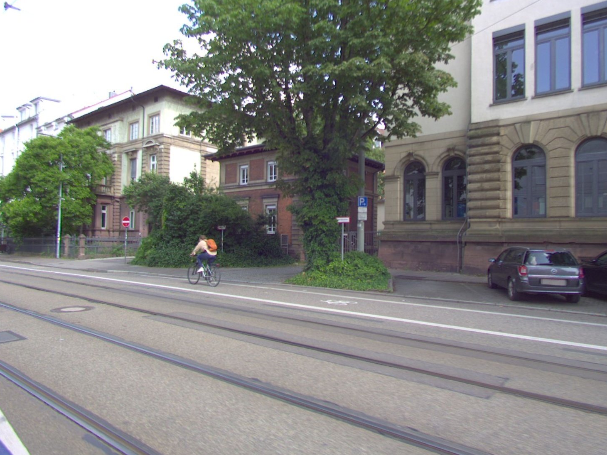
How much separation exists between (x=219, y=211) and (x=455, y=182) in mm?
13599

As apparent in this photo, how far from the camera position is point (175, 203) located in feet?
74.7

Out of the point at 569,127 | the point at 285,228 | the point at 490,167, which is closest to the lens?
the point at 569,127

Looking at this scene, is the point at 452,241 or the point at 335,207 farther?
the point at 452,241

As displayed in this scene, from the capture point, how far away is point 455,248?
18.9 metres

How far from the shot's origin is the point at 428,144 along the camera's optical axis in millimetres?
20050

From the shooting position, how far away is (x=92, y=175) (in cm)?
3234

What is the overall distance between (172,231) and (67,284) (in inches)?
376

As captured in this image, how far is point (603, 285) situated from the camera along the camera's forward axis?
1128 cm

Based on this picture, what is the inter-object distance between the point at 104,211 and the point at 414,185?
1233 inches

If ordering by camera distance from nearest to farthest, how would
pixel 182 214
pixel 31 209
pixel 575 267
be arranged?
pixel 575 267
pixel 182 214
pixel 31 209

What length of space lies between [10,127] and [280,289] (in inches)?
2514

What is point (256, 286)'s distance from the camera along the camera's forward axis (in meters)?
15.0

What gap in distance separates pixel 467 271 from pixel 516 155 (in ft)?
17.0

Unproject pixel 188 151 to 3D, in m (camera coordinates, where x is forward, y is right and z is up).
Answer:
(34.81, -9.64, 6.21)

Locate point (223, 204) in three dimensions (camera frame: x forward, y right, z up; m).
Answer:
(22.96, -4.42, 1.24)

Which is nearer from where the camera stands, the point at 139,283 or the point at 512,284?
the point at 512,284

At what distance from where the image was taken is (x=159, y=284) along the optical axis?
14.4 meters

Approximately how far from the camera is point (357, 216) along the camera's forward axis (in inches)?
679

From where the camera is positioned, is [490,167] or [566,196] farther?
[490,167]

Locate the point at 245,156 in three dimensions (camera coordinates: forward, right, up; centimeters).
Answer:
(2818, -394, 471)

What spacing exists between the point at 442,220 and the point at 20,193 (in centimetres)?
3056

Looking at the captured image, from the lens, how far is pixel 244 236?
2361cm
